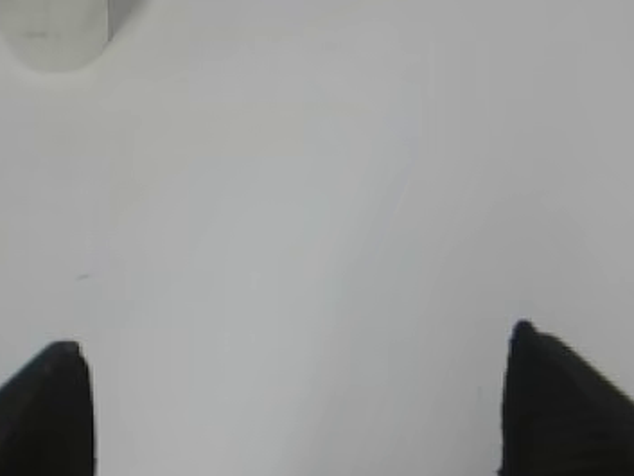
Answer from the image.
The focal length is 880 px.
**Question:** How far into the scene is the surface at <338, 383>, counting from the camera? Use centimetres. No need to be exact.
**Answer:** approximately 37 centimetres

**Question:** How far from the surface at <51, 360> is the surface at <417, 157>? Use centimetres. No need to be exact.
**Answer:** approximately 34 centimetres

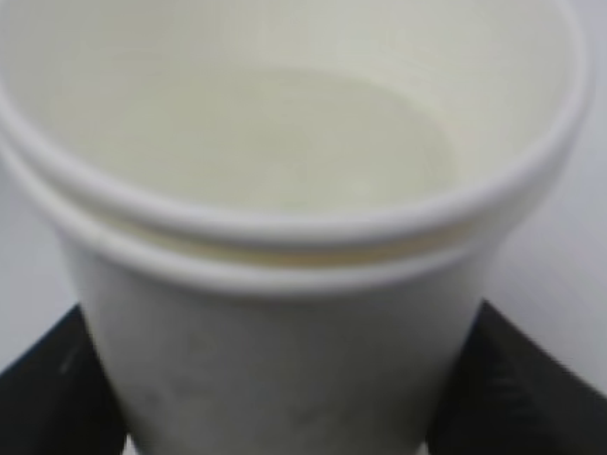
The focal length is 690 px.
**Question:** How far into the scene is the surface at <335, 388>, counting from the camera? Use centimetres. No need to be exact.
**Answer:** approximately 8 centimetres

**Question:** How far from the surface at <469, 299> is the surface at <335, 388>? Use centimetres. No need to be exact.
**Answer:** approximately 3 centimetres

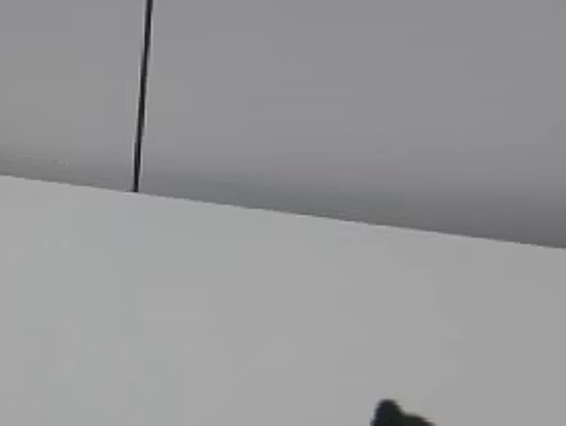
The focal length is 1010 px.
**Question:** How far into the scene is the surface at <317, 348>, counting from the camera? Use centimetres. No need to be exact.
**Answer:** approximately 57 centimetres

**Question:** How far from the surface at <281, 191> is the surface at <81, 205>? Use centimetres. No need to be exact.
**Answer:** approximately 15 centimetres

